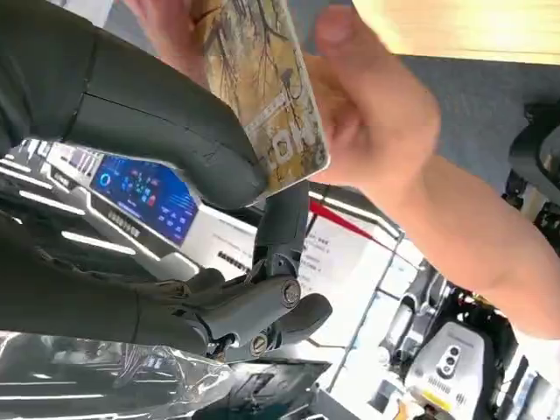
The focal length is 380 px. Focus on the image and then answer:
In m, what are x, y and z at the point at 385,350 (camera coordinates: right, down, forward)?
(0.467, 0.628, 1.719)

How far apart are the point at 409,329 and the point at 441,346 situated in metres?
0.202

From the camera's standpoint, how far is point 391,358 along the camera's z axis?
66.59 inches

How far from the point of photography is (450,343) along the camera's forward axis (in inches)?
59.31

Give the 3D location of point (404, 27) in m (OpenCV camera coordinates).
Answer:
(0.142, -0.209, 0.444)

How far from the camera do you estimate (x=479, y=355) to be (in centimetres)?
143.1

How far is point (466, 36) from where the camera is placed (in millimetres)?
420

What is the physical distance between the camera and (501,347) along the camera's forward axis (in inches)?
56.75

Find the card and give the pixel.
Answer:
(267, 87)

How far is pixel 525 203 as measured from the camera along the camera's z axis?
176.7 centimetres

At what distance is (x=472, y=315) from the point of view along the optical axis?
61.75 inches

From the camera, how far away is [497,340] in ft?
4.763
